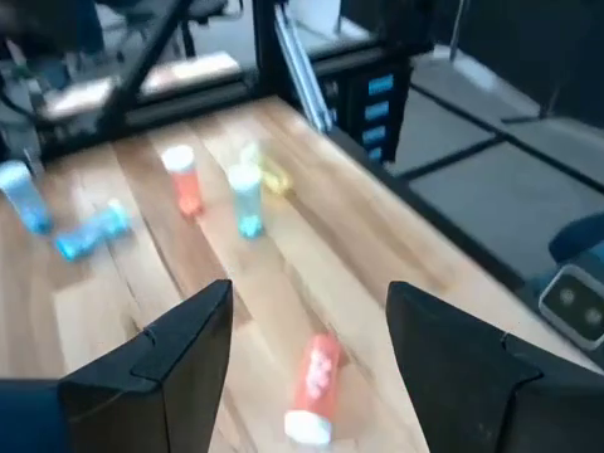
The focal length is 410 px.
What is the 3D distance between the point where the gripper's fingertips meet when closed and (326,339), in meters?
0.168

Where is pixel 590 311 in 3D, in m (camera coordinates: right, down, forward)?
(0.184, 0.054, 0.267)

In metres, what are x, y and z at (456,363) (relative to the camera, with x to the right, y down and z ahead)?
(0.028, 0.025, 0.075)

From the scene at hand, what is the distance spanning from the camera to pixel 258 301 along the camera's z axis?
31.4 centimetres

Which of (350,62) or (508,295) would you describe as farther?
(350,62)

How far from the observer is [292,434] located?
23.5 centimetres

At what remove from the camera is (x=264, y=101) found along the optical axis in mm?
544

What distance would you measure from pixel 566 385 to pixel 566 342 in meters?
0.278

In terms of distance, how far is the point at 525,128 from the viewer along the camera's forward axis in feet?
6.846

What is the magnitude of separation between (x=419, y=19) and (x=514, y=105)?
1967 millimetres

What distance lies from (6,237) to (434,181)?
1.658 meters

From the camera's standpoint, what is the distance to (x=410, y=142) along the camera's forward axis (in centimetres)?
199.0

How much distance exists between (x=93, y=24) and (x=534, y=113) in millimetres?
2434

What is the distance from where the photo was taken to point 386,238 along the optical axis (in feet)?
1.193

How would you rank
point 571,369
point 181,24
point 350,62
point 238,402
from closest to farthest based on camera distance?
point 571,369 → point 238,402 → point 181,24 → point 350,62

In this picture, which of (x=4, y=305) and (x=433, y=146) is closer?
(x=4, y=305)

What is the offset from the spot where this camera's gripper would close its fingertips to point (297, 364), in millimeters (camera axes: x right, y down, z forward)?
(-8, 74, 167)

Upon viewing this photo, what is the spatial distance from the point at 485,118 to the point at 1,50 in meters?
2.297

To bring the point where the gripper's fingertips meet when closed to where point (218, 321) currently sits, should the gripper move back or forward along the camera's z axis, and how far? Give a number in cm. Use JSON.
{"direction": "back", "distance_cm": 2.6}

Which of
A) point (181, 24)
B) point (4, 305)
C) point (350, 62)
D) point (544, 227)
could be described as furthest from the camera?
point (544, 227)

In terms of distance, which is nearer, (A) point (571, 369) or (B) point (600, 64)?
(A) point (571, 369)

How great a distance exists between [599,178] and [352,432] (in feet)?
6.628

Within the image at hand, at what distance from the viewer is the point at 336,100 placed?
0.599 metres

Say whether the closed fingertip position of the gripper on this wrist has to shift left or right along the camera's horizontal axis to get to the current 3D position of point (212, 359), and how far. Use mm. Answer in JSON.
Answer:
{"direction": "left", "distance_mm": 22}

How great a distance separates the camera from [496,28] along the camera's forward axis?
7.718 ft

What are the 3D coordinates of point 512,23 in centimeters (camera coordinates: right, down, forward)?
(113.8, -110.0, 225.7)

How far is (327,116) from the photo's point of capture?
494 mm
